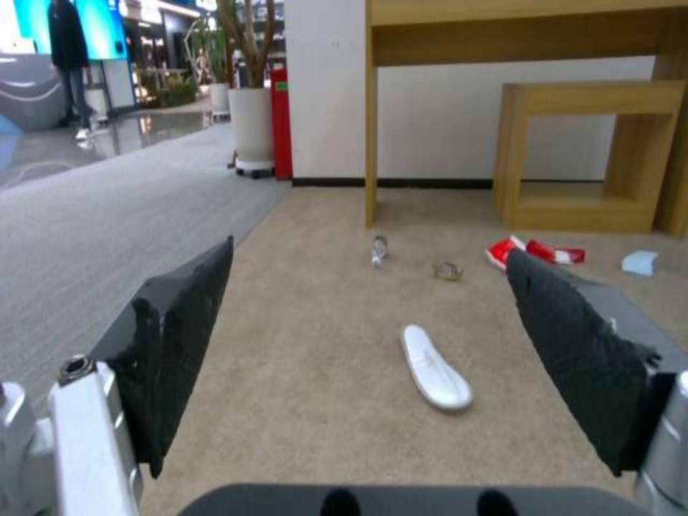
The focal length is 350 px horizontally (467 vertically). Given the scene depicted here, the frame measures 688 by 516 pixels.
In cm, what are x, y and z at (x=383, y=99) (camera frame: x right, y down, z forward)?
(22.7, -71.1, 204.9)

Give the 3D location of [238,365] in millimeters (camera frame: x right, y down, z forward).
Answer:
(-270, 200, 890)

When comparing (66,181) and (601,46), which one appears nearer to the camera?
(601,46)

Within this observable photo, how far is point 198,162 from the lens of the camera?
302.8 cm

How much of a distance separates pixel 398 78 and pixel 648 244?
1.318 meters

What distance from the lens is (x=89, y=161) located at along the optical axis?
327.2 cm

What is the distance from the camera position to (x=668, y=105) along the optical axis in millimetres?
1318

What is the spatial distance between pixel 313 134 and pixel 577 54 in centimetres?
139.5

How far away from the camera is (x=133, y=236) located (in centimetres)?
165.6

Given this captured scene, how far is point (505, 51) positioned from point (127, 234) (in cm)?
193.2

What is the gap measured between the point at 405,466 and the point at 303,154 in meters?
1.770

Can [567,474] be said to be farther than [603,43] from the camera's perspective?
No

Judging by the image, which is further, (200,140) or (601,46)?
(200,140)

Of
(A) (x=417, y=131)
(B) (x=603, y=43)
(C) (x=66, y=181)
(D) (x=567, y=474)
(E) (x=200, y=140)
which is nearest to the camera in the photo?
(D) (x=567, y=474)

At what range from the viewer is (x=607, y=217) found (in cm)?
145.4

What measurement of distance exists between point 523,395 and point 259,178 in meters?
2.083

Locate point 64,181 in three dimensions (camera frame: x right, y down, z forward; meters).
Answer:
(-2.148, -0.457, 2.655)

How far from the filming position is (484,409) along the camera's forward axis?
74.6 centimetres

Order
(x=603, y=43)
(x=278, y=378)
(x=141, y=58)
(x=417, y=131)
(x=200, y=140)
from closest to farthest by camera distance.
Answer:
(x=278, y=378) < (x=603, y=43) < (x=417, y=131) < (x=200, y=140) < (x=141, y=58)

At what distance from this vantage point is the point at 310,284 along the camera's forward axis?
1211 mm

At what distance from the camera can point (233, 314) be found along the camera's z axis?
1.081 metres

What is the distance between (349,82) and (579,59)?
1.160 m

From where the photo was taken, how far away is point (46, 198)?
2.299m
